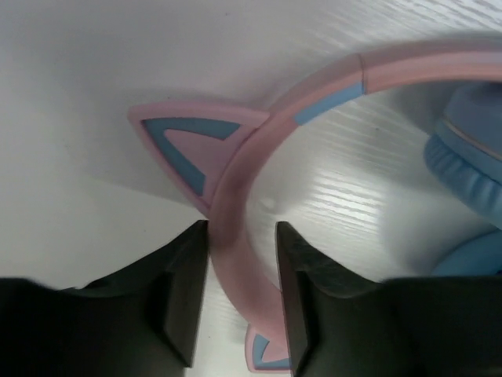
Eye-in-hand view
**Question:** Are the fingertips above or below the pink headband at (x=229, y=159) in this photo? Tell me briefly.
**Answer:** In the photo, the fingertips are below the pink headband at (x=229, y=159).

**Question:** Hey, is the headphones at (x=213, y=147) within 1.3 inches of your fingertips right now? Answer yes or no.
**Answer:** no

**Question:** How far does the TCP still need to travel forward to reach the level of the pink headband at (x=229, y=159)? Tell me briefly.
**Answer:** The axial distance from the jaws to the pink headband at (x=229, y=159) is 5 millimeters.

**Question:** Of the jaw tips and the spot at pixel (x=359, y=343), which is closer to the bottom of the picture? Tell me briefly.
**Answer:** The spot at pixel (x=359, y=343) is nearer the bottom of the picture than the jaw tips.

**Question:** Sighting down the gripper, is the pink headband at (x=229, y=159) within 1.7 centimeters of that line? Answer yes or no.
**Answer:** no

